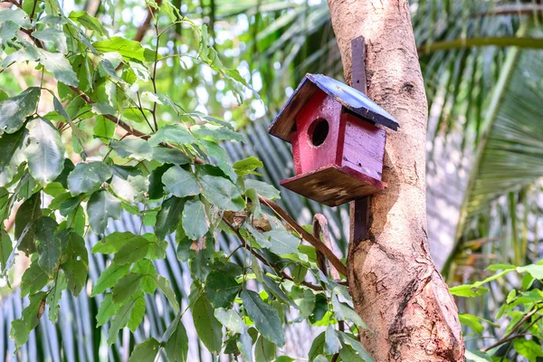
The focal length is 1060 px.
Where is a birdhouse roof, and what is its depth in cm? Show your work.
Pixel: (338, 94)
Edges: (283, 106), (393, 117)
Size in pixels = sqrt((393 - 283)**2 + (117 - 106)**2) = 111 px
True size ~ 19.0 cm
Distance = focal length * true size / size in pixels = 1060 * 19.0 / 111 = 181.4 cm
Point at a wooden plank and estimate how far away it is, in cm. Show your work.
Pixel: (362, 203)
Edges: (358, 36), (358, 241)
Size in pixels = 241 - 36 = 205 px
True size ~ 34.3 cm
Distance = focal length * true size / size in pixels = 1060 * 34.3 / 205 = 177.4 cm
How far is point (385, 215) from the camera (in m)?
1.72
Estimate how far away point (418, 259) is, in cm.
167.7
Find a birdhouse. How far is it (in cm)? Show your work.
Pixel: (333, 140)
Edges: (312, 74), (352, 199)
Size in pixels = sqrt((352 - 312)**2 + (199 - 74)**2) = 131 px
True size ~ 22.3 cm
Distance = focal length * true size / size in pixels = 1060 * 22.3 / 131 = 180.4 cm
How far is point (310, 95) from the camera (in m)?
1.90
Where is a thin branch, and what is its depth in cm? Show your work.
Pixel: (263, 200)
Edges: (22, 29), (345, 268)
Size in pixels = sqrt((345 - 22)**2 + (268 - 29)**2) = 402 px
True size ~ 67.0 cm
Distance = focal length * true size / size in pixels = 1060 * 67.0 / 402 = 176.7 cm
